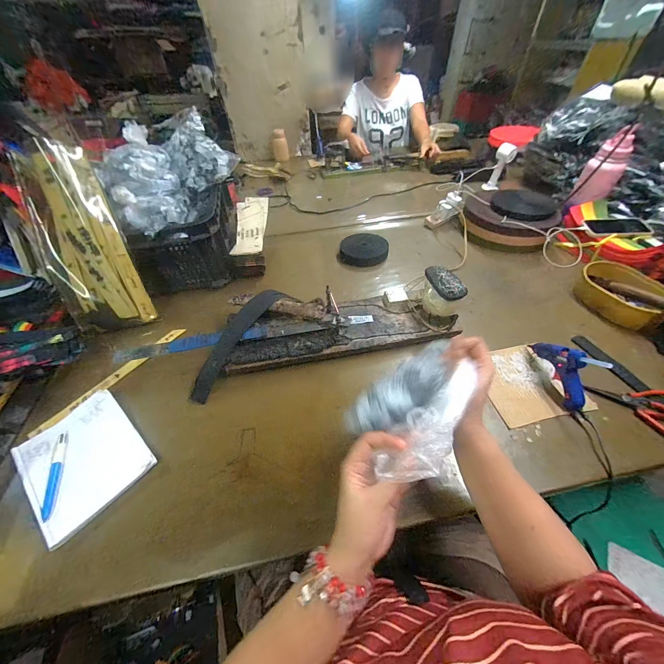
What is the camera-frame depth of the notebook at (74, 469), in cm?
46.0
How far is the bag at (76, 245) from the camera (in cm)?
59.7
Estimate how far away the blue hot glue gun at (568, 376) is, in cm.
50.0
